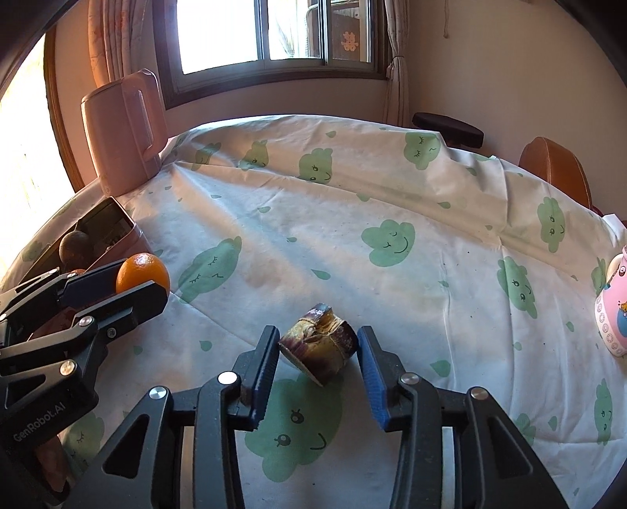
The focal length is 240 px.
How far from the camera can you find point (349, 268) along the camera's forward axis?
17.5 cm

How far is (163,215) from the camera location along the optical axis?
242mm

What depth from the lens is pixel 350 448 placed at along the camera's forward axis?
0.307ft

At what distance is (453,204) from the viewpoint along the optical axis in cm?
20.7

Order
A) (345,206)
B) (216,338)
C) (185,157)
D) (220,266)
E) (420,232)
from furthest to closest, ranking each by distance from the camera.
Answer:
(185,157) > (345,206) > (420,232) > (220,266) > (216,338)

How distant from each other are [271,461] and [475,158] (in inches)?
12.96

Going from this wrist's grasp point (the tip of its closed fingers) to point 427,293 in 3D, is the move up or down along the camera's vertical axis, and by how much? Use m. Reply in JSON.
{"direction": "up", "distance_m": 0.020}

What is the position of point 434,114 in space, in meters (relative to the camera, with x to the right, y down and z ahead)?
(1.003, -1.321, 1.556)

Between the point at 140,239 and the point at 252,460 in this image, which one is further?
the point at 140,239

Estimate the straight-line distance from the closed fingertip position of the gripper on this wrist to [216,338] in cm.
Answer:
6.4

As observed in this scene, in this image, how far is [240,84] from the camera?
3.041 ft

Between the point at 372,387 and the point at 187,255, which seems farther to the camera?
the point at 187,255

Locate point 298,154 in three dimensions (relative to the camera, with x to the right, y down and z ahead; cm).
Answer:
(-2.2, -14.0, 26.8)

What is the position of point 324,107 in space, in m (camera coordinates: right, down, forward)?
(0.055, -1.110, 1.374)

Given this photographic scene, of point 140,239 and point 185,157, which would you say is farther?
point 185,157

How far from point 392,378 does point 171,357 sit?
0.131 m

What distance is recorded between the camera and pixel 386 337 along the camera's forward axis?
0.445ft

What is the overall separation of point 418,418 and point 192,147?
436 millimetres

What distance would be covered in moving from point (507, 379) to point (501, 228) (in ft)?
0.516

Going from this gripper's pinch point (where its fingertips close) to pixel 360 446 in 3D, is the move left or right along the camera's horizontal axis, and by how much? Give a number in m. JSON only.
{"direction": "right", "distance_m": 0.021}

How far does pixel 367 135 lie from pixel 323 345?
9.67 inches

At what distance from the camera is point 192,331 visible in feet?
0.461

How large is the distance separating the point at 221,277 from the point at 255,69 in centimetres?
139.5

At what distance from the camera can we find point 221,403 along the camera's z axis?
0.064m

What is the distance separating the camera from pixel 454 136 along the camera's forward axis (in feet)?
4.437

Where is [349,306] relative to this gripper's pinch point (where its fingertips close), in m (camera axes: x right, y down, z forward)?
(0.020, -0.013, 0.022)

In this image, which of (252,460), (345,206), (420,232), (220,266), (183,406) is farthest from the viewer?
(345,206)
